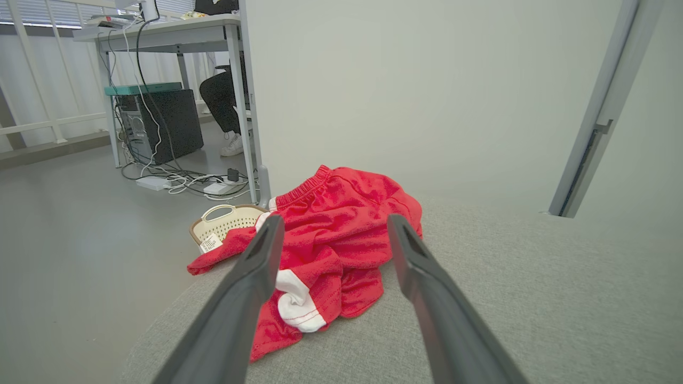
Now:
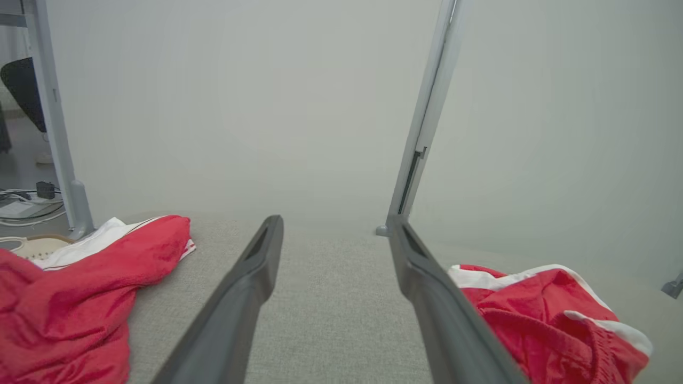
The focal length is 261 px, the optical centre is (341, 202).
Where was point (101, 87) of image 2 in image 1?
[285, 89]
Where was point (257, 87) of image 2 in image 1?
[415, 72]
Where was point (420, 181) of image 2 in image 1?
[599, 160]
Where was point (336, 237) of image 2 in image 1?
[515, 211]
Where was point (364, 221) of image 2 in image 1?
[520, 206]
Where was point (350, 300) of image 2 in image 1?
[558, 264]
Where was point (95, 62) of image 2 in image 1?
[282, 68]
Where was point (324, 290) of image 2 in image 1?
[526, 253]
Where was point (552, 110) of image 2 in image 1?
out of view
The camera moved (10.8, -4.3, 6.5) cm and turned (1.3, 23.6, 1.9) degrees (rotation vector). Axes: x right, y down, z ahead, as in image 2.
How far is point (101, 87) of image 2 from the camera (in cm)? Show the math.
Match in image 1: (285, 89)
Lens distortion: too large to triangulate
Depth by eye: about 66.1 cm
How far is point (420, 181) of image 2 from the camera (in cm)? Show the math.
Match in image 1: (599, 160)
Lens distortion: too large to triangulate
Depth by eye: about 76.4 cm
